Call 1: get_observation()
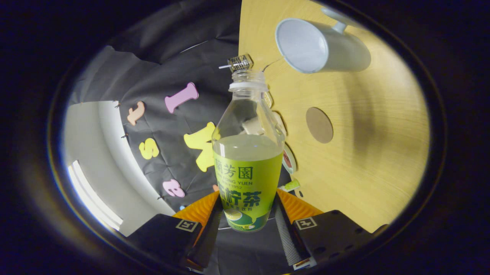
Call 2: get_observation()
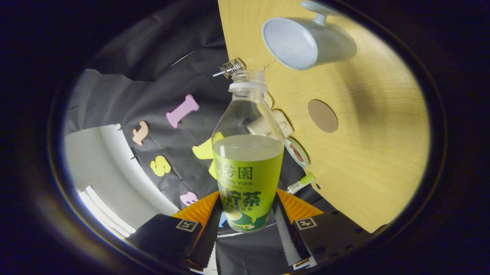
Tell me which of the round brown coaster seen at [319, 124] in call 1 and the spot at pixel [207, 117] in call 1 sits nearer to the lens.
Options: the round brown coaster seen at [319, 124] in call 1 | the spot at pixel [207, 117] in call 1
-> the round brown coaster seen at [319, 124] in call 1
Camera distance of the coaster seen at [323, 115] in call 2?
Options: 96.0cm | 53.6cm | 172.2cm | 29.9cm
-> 29.9cm
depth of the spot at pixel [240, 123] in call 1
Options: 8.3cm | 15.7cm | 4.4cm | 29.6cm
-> 8.3cm
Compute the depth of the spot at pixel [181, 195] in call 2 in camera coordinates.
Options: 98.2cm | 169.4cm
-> 98.2cm
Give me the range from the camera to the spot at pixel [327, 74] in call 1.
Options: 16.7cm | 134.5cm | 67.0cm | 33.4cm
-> 16.7cm
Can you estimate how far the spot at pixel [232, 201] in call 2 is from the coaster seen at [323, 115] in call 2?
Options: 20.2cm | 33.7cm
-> 33.7cm
